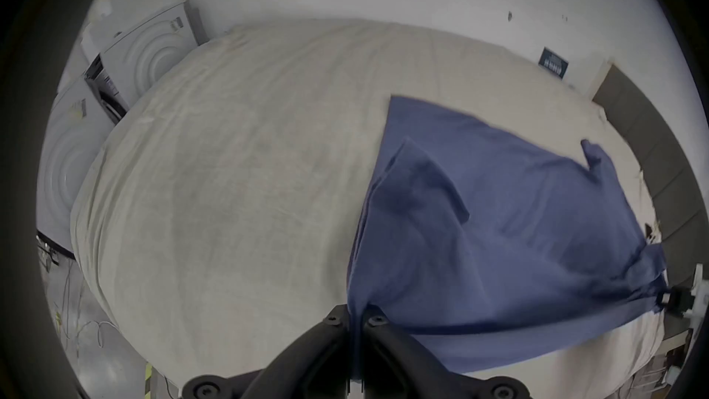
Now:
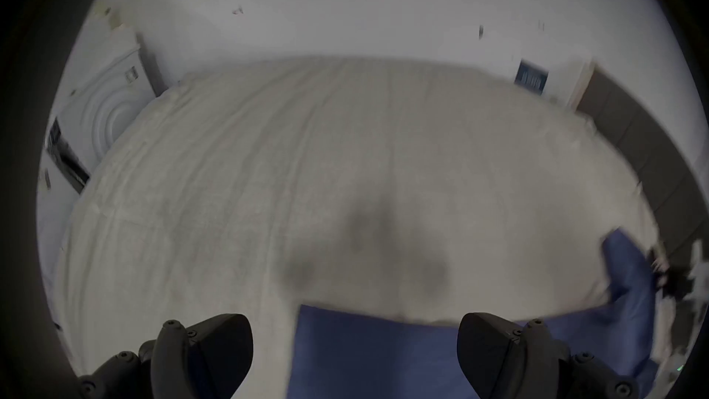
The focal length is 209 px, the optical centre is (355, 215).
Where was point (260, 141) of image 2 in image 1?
[336, 62]
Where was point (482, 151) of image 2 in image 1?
[502, 94]
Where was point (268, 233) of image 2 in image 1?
[354, 106]
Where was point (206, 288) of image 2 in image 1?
[299, 137]
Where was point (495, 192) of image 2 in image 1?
[511, 116]
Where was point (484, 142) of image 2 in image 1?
[504, 90]
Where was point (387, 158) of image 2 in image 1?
[435, 82]
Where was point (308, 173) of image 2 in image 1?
[379, 81]
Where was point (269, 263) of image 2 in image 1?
[357, 121]
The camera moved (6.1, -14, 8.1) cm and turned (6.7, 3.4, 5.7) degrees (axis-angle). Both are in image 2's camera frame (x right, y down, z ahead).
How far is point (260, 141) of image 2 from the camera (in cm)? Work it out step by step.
Match in image 1: (336, 62)
Lens distortion: too large to triangulate
Depth ≈ 29.3 cm
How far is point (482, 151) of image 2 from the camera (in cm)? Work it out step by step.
Match in image 1: (502, 94)
Lens distortion: too large to triangulate
Depth ≈ 28.6 cm
